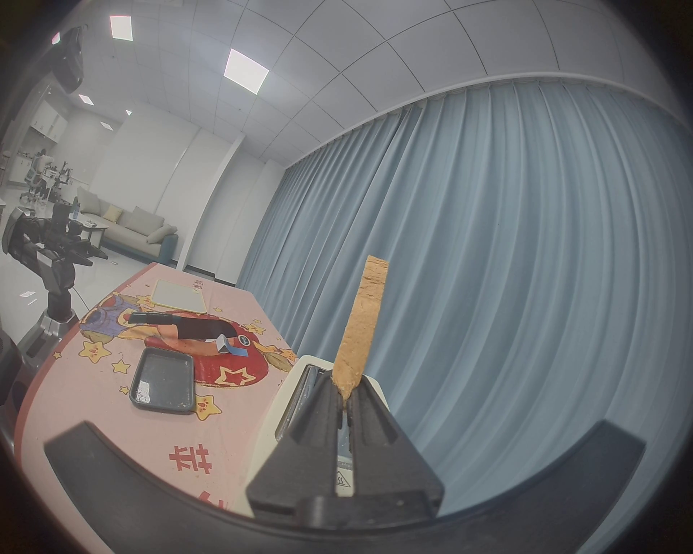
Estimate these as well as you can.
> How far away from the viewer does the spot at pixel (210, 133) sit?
It's about 273.4 cm away.
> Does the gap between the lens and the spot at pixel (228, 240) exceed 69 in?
yes
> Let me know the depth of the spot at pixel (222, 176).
Maybe 291.3 cm.
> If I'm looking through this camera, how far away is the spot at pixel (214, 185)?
The camera is 275.4 cm from the spot at pixel (214, 185).
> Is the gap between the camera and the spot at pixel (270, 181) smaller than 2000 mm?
no
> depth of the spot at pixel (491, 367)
The depth is 56.3 cm.
